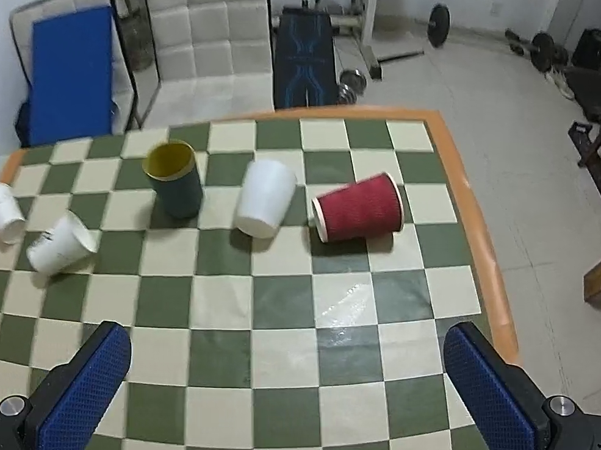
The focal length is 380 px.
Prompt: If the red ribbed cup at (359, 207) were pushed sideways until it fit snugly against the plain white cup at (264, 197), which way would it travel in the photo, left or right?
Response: Left.

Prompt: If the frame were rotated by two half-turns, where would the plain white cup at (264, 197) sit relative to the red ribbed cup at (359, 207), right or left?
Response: Left.

